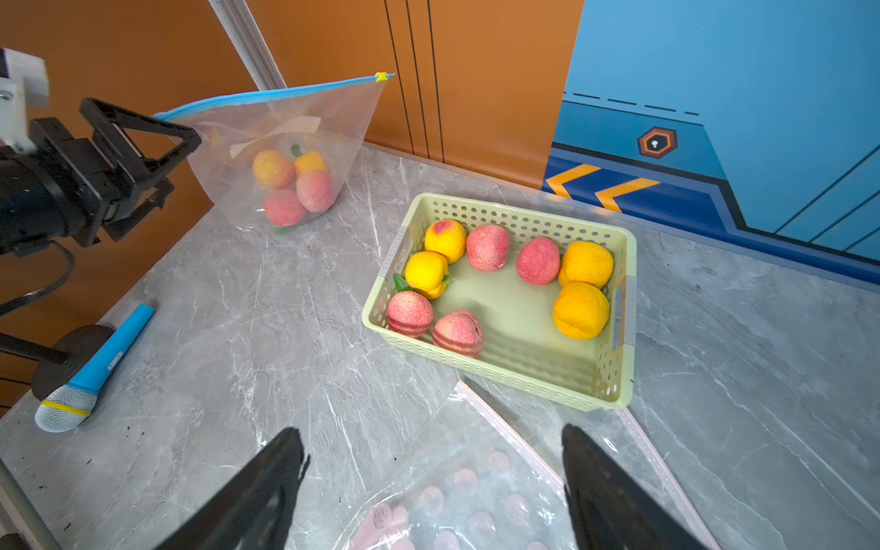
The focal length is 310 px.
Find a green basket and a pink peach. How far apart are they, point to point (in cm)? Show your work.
Green basket: at (579, 373), depth: about 38.4 cm
Pink peach: at (487, 239), depth: about 42.3 cm
Offset across the image: about 19.2 cm
Depth offset = 42.3 - 38.4 = 3.9 cm
Distance = sqrt(offset across the image^2 + depth offset^2) = sqrt(19.2^2 + 3.9^2) = 19.6 cm
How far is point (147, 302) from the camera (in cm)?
53.2
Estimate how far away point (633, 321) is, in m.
0.329
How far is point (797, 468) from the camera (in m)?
0.318
